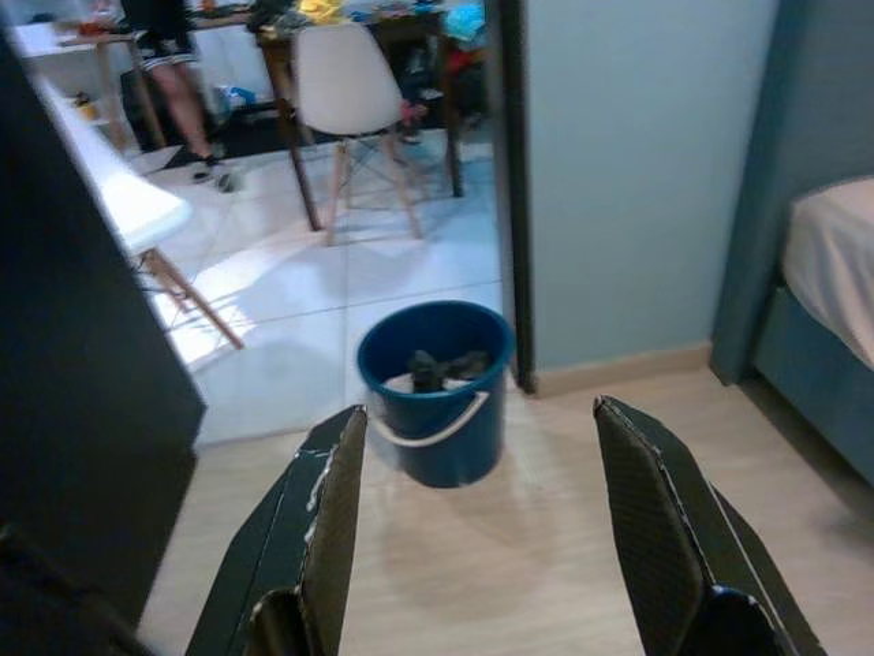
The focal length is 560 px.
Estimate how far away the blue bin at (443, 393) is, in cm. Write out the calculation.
Physical size ≈ 23.5 cm
Edges: (368, 385), (504, 400)
Size in the image = sqrt((504 - 368)^2 + (400 - 385)^2) = 137 px
Distance = focal length * physical size / size in the image = 560 * 23.5 / 137 = 96.1 cm
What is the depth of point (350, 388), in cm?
134.9
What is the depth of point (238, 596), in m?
0.066
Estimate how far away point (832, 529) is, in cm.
87.8
